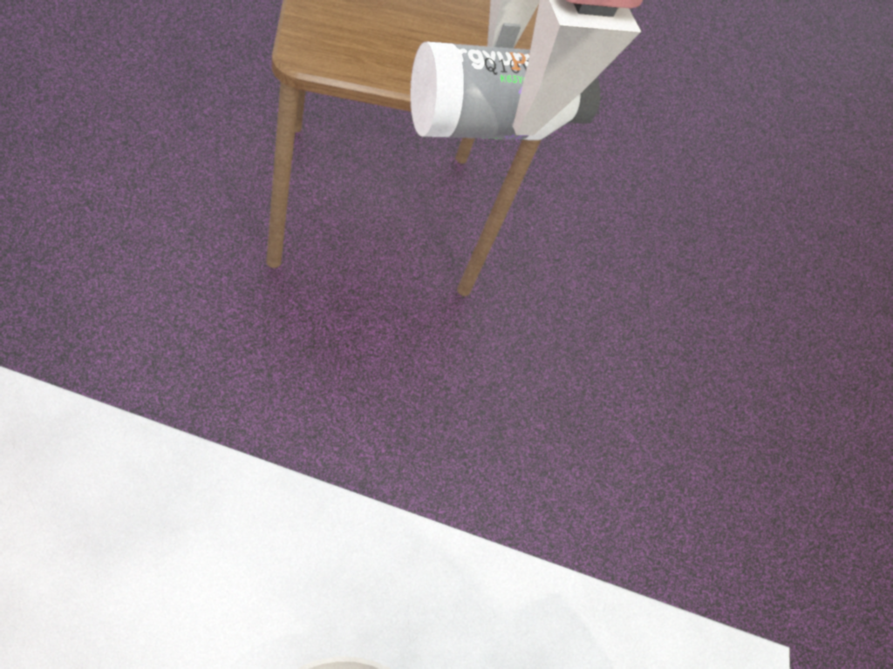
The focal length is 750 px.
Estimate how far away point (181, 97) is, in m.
1.612
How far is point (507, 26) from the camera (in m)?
0.435
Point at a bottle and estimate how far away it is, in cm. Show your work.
Location: (480, 93)
Edge pixels: (503, 138), (507, 48)
Size in pixels = sqrt((507 - 503)^2 + (138 - 48)^2) = 90 px
Actual size: about 5.0 cm
Distance = focal length * actual size / size in pixels = 750 * 5.0 / 90 = 41.7 cm
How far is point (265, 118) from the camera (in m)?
1.642
